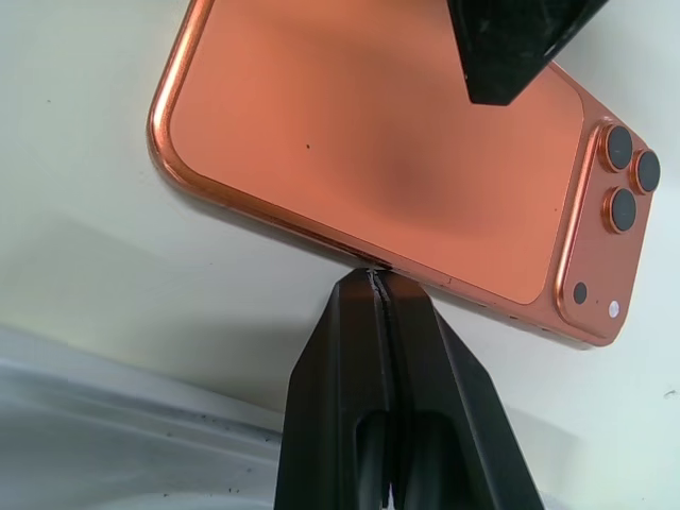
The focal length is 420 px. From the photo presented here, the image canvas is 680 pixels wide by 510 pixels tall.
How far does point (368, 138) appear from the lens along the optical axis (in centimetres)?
9.0

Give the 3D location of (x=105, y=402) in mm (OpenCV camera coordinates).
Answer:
(-41, 26, 74)

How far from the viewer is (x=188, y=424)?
8.3cm

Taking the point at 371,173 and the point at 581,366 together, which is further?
the point at 581,366

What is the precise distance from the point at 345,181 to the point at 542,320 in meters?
0.075

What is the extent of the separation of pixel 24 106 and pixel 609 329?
16.3cm

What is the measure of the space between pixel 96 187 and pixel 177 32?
34 millimetres

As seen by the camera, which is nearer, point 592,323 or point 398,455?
point 398,455

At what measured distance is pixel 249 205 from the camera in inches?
3.07

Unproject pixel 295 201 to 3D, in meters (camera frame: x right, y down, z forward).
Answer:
(-0.007, -0.010, 0.081)

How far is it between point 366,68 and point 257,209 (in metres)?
0.043

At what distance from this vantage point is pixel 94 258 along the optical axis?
80 mm

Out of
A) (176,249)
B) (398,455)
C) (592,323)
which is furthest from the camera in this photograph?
(592,323)

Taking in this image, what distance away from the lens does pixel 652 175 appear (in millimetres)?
141

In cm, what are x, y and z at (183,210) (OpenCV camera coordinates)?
(-3.1, -0.9, 8.5)

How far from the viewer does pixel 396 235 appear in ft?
0.317

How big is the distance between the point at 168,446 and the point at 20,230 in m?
0.050

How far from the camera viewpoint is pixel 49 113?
3.03 inches

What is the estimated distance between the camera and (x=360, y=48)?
9.4 cm

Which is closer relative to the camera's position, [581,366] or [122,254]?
[122,254]

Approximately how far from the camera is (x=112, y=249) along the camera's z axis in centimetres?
8.1

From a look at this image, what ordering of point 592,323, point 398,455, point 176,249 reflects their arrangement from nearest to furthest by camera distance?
point 398,455 → point 176,249 → point 592,323

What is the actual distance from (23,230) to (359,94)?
7.1 cm
